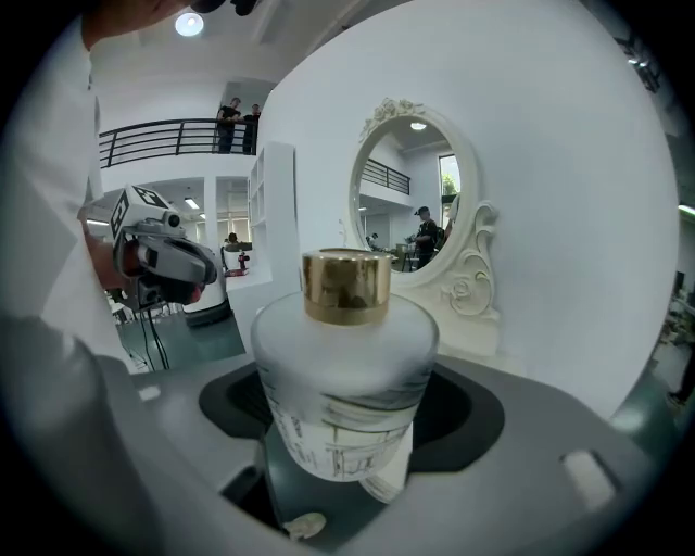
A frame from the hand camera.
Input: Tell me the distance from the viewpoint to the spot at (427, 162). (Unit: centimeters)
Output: 44.8cm.
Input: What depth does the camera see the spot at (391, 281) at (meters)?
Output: 0.600m.
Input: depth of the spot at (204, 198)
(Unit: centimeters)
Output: 221.5cm.
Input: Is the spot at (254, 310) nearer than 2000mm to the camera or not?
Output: Yes.
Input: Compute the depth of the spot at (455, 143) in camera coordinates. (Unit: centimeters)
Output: 33.8cm.
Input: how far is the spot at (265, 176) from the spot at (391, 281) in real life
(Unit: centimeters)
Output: 125.3cm.
